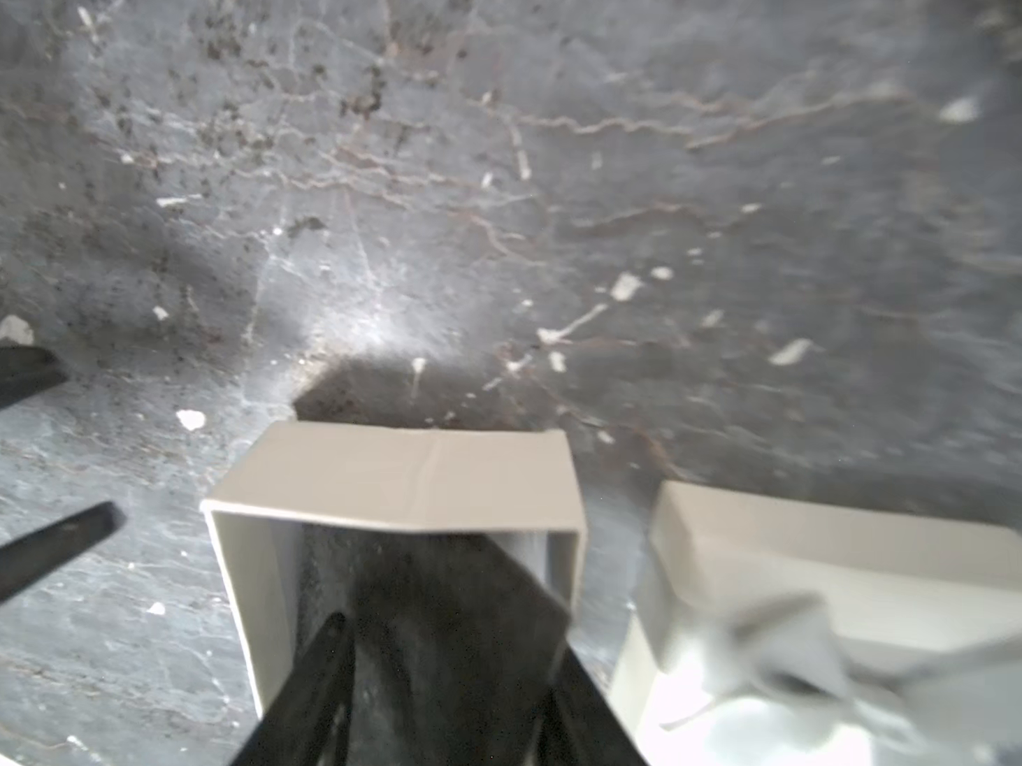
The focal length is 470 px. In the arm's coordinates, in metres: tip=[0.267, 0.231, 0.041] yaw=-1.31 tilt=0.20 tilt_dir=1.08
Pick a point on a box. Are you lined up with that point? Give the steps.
Box: pixel (332, 475)
Spot straight below the gripper: (482, 532)
Error right in the picture ≈ -0.030 m
Error up in the picture ≈ 0.027 m
Picture right, in the arm's axes = (cos(yaw), sin(yaw)) = (cos(-1.31), sin(-1.31)) = (0.258, -0.966)
Picture up, in the arm's axes = (-sin(yaw), cos(yaw)) = (0.966, 0.258)
Move = error right · picture right + error up · picture up = -0.030 · (0.258, -0.966) + 0.027 · (0.966, 0.258) = (0.018, 0.036) m
Goal = tip + move = (0.267, 0.231) + (0.018, 0.036) = (0.285, 0.267) m
Distance to move = √(0.018² + 0.036²) = 0.040 m
Lined up (within 0.02 m)? 0.040 ≥ 0.02, so no
